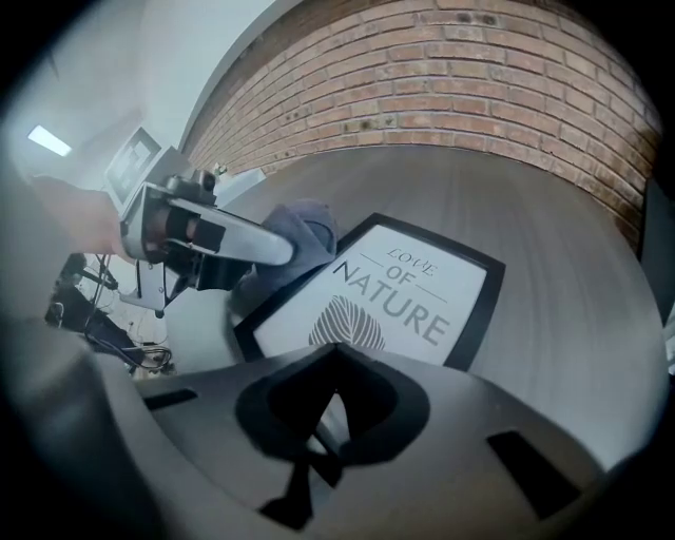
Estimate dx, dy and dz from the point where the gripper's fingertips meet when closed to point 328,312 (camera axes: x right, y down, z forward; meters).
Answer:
(0.001, -0.016, 0.021)

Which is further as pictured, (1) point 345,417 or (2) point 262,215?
(2) point 262,215

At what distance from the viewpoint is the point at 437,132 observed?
383 mm

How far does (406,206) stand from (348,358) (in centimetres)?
21.3

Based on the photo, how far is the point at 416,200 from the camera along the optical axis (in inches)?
8.51

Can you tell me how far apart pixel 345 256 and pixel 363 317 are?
0.222ft

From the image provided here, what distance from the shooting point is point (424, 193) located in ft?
0.741

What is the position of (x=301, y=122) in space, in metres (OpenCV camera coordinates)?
(-0.168, -0.702, 0.605)

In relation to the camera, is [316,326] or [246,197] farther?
[246,197]

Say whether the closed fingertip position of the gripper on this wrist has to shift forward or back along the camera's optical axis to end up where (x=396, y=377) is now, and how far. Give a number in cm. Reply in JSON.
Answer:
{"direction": "back", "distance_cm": 4.5}

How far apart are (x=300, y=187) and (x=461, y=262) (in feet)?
1.257

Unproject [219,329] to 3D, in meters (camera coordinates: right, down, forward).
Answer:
(-0.129, 0.069, 0.149)

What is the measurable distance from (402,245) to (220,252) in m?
0.161

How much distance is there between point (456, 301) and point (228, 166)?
6.064ft

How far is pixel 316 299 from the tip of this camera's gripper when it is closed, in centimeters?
4.2

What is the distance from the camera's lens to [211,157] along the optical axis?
1.239 m

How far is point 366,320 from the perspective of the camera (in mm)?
116

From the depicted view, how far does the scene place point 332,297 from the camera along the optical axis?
136 mm

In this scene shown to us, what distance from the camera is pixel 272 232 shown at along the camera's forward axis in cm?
12.2

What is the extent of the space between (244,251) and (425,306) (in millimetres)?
144

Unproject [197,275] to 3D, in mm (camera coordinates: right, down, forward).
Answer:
(-147, 8, 139)

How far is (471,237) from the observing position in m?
0.146

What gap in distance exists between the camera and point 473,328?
8.7 centimetres

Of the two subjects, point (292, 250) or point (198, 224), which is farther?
point (292, 250)

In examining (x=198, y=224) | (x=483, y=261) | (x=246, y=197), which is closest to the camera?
(x=198, y=224)

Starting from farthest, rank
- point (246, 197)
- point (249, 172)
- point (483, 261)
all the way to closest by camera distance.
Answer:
point (249, 172) > point (246, 197) > point (483, 261)

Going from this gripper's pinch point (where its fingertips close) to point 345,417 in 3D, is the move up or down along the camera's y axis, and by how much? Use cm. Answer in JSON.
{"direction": "down", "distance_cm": 6.3}
